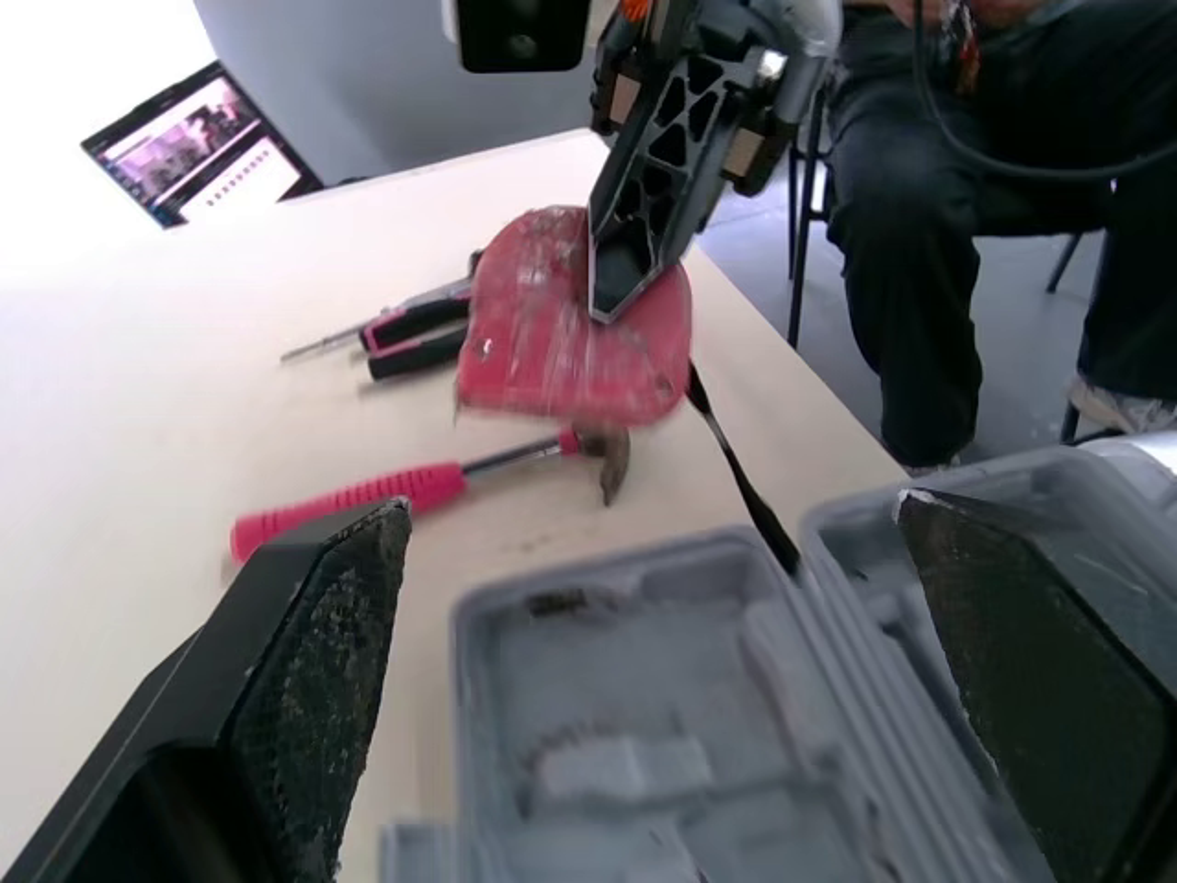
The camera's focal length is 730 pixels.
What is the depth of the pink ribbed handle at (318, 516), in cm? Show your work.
Real size ~ 9.9 cm
Edges: (230, 540), (464, 477)
Apparent size = sqrt((464 - 230)**2 + (540 - 477)**2) = 242 px
Depth = focal length * real size / apparent size = 730 * 9.9 / 242 = 29.9 cm
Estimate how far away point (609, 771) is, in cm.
20.0
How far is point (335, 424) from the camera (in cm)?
34.8
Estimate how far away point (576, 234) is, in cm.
18.7
